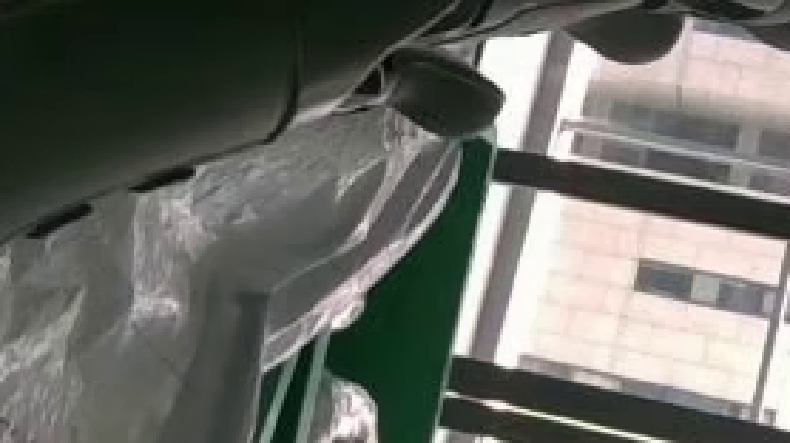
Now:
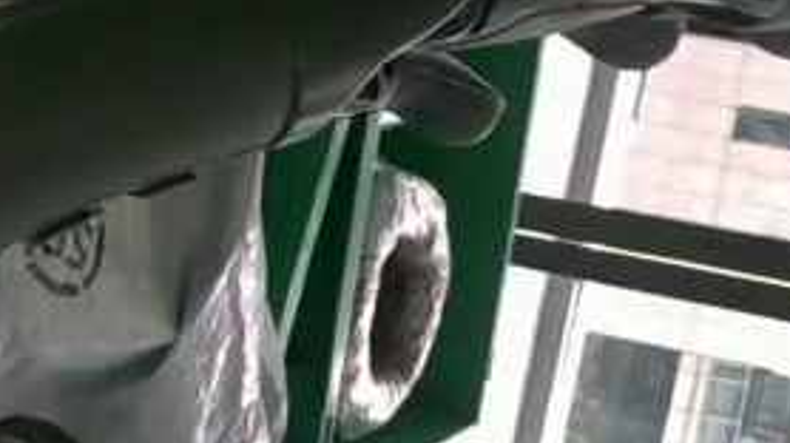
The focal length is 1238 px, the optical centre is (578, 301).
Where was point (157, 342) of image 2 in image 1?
out of view
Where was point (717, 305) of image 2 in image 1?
out of view
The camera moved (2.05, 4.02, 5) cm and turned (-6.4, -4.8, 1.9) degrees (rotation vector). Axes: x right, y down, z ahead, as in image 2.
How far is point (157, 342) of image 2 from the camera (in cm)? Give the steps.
In image 1: out of view, so can't triangulate
Estimated depth ≈ 34.9 cm
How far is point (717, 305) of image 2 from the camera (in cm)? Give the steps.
In image 1: out of view, so can't triangulate
Estimated depth ≈ 282.8 cm
